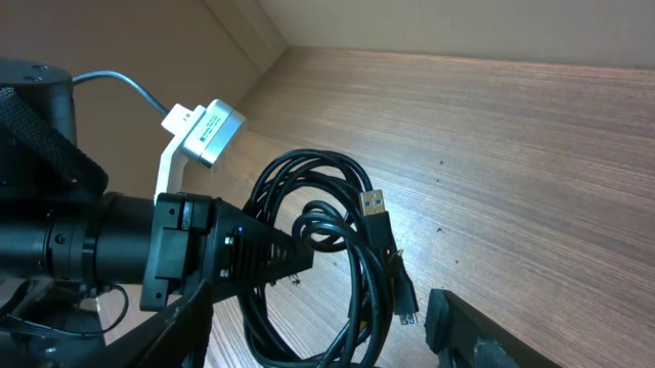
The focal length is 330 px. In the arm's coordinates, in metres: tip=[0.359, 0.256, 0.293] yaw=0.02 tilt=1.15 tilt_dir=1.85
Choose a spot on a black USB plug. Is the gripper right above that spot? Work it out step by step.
Black USB plug: at (372, 199)
Spot straight below the gripper: below the picture
Offset right in the picture: about -0.006 m
Offset up in the picture: about 0.079 m
Picture right, in the arm's axes = (cos(yaw), sin(yaw)) = (cos(0.02), sin(0.02)) = (1.000, 0.020)
Picture up, in the arm's axes = (-sin(yaw), cos(yaw)) = (-0.020, 1.000)
Move = offset right * picture right + offset up * picture up = -0.006 * (1.000, 0.020) + 0.079 * (-0.020, 1.000) = (-0.008, 0.079) m
New position = tip + move = (0.359, 0.256) + (-0.008, 0.079) = (0.351, 0.335) m
Distance to move = sqrt((-0.008)^2 + 0.079^2) = 0.079 m
Lined up (within 0.02 m)? 0.079 >= 0.02, so no
